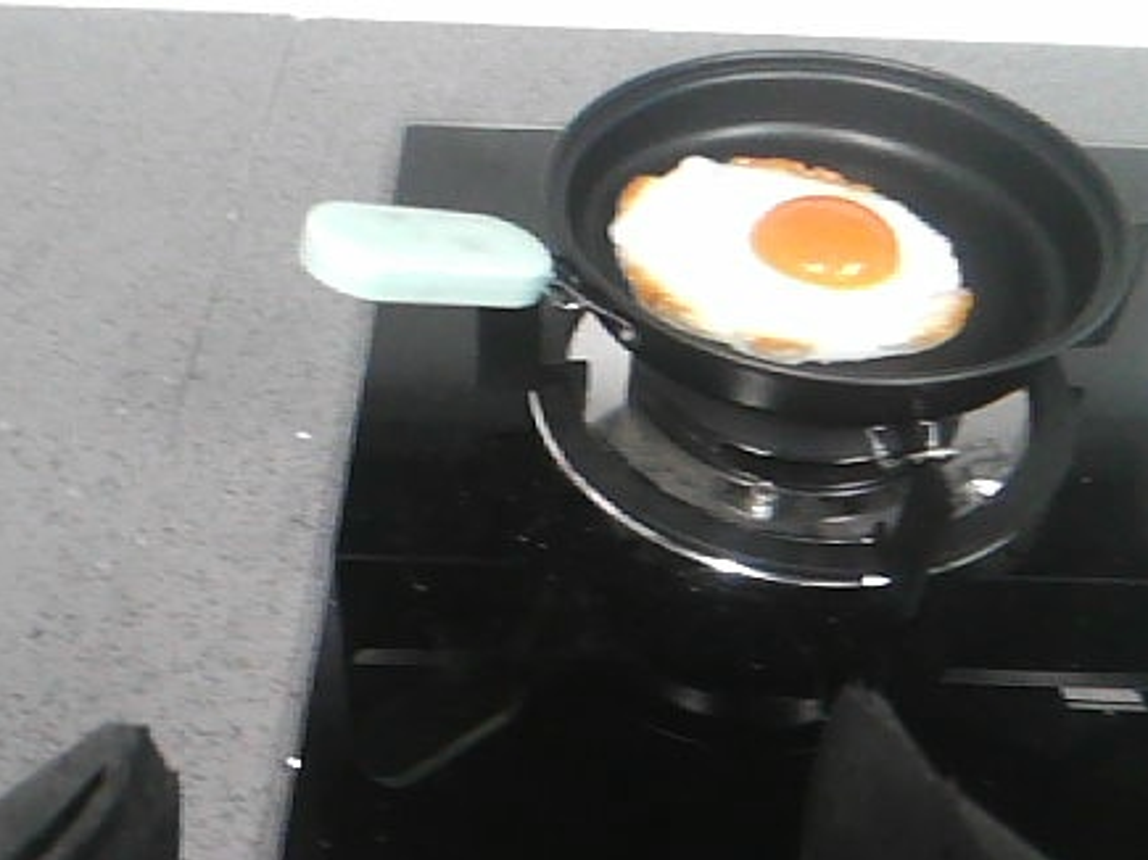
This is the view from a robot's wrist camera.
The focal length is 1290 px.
Which half of the frame is the worse place to drop a tool that must not touch the pale blue handle, right or left? left
Printed on a clear overhead transparency and flipped over, which side of the pale blue handle would the fried egg at (777, 259) show up on, right or left? left
To set a sponge in the opposite half of the image from the fried egg at (777, 259), should the robot put it in the right or left half? left
